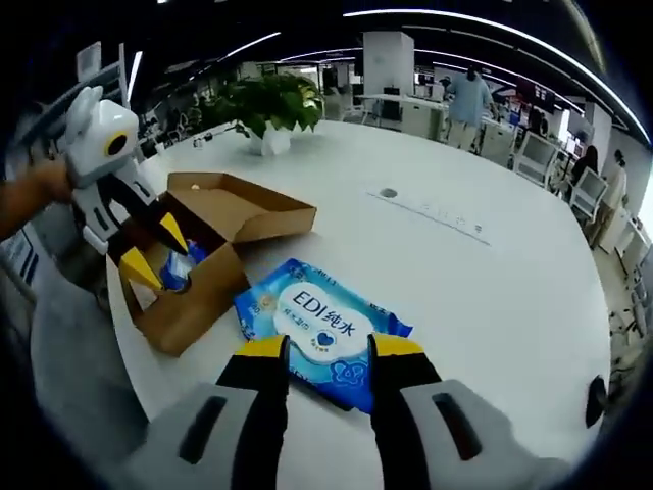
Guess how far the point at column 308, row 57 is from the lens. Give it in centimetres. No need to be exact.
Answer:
Roughly 444 cm.
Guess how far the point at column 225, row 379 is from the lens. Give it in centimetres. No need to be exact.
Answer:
Roughly 6 cm.
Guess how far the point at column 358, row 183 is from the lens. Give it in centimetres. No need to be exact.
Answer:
Roughly 50 cm.
